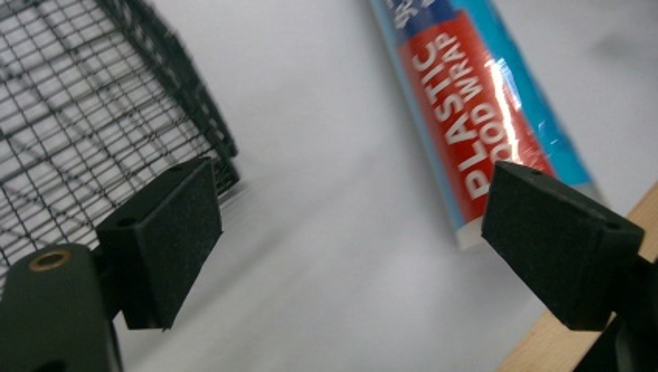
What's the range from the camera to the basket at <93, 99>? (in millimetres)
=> That's 200 millimetres.
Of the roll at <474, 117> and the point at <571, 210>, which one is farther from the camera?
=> The more distant is the roll at <474, 117>.
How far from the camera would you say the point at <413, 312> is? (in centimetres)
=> Roughly 16.5 centimetres.
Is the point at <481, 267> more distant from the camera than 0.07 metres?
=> Yes
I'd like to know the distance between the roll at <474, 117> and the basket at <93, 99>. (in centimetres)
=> The distance is about 21.2 centimetres.
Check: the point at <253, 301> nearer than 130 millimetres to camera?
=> No
